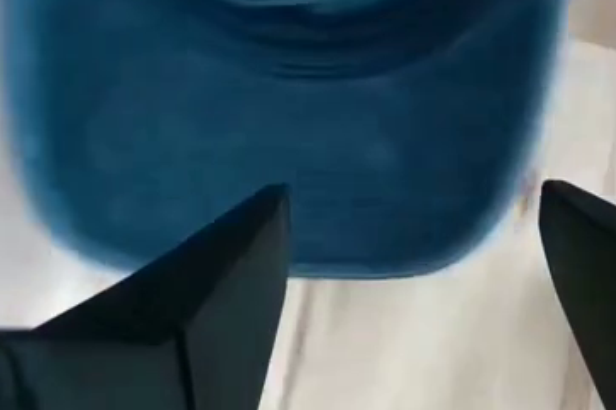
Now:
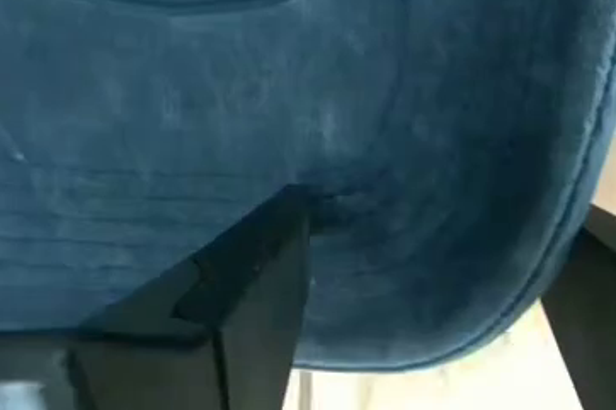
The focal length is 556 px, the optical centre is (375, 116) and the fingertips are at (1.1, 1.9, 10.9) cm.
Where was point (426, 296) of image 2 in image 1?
[429, 240]
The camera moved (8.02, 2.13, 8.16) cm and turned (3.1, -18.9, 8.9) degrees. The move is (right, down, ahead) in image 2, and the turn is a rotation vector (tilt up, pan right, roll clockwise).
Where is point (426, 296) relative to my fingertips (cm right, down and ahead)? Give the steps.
Same point in image 1: (429, 240)
Lens distortion: small
Without the rotation = (429, 240) rotated by (-3.1, 18.9, -8.9) degrees = (654, 260)
Disparity in x = 654 − 426 = 228 px
Pixels from centre = 654 − 375 = 279 px
Depth = (focal length × move right − pixels from centre × move ahead) ÷ disparity = (556 × 8.02 − 279 × 8.16) ÷ 228 = (4459.12 − 2276.64) ÷ 228 = 2182.48 ÷ 228 = 9.6 cm
Right of the camera = (x − centre x) × depth ÷ focal length = (426 − 375) × 9.6 ÷ 556 = 0.9 cm
Down from the camera = (y − centre y) × depth ÷ focal length = (296 − 116) × 9.6 ÷ 556 = 3.1 cm
From the fingertips = (right, down, depth) − fingertips = (0.9, 3.1, 9.6) − (1.1, 1.9, 10.9) = (-0.2, 1.2, -1.3) cm
Is that point where the fingertips would close? yes
